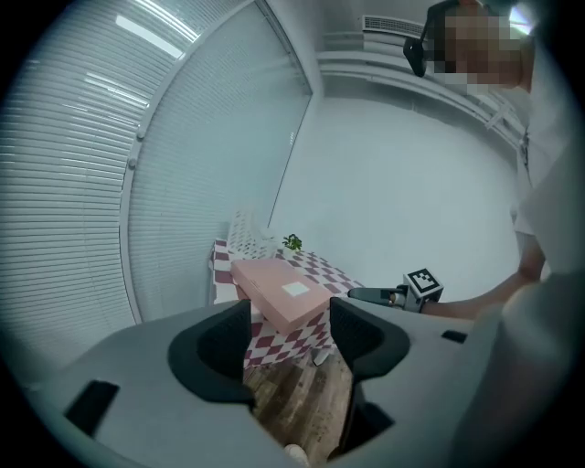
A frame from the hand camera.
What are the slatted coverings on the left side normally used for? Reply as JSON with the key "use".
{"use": "blocking or controlling light and giving privacy at a window"}

Depth of the spot at (348, 122) from the viewer? In cm, please.
Approximately 114.2 centimeters

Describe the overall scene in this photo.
A fisheye view from a gripper shows its two dark jaws in front of a flat pinkish box with a white patch, near a table with a red and white checked cloth. There are slatted blinds on the left, a plain pale wall behind, and a bit of greenery on the table. On the right, a person with a blurred face reaches in beside a second device bearing a black and white square marker.

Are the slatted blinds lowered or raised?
Lowered

